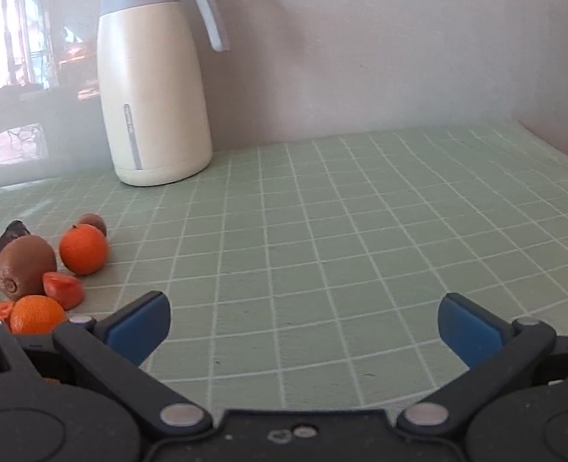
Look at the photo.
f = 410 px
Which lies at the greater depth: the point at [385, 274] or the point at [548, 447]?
point at [385, 274]
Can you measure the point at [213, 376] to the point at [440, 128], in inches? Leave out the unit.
19.4
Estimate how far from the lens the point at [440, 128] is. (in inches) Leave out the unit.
22.0
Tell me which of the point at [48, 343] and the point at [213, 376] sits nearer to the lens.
point at [48, 343]
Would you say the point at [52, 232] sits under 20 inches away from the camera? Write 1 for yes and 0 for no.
1
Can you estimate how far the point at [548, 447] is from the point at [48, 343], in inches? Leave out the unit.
3.9
